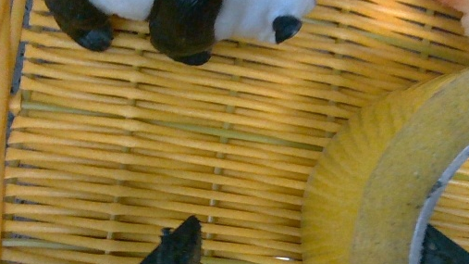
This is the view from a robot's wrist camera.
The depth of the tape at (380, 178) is 8 centimetres.
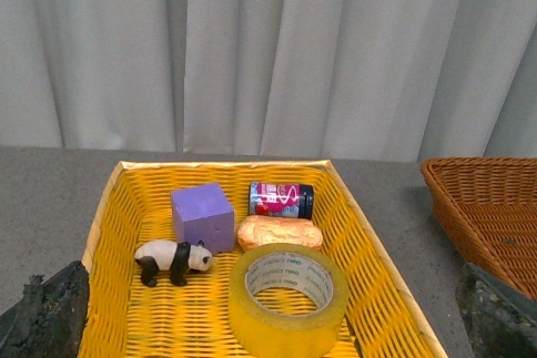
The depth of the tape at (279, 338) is 37 centimetres.
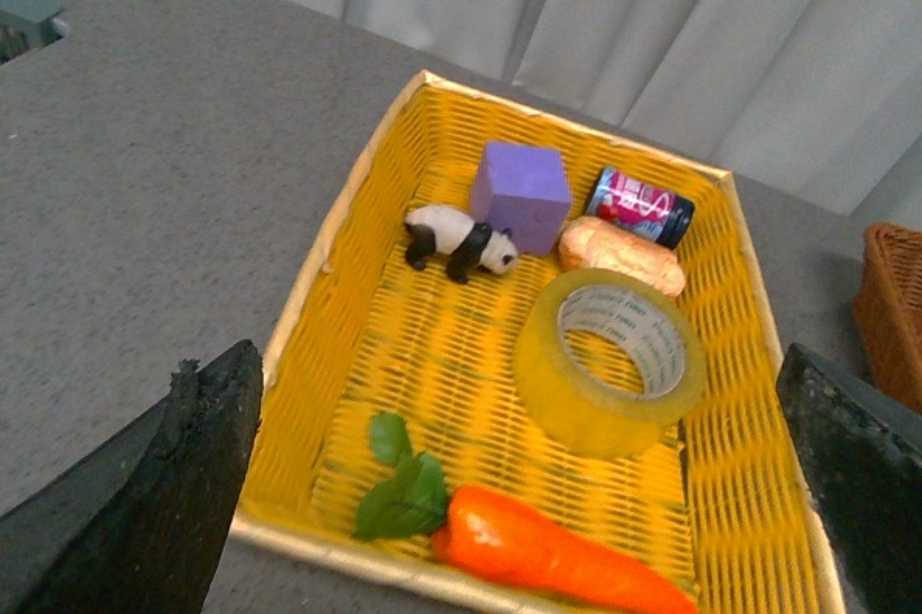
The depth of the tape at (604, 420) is 34 centimetres.
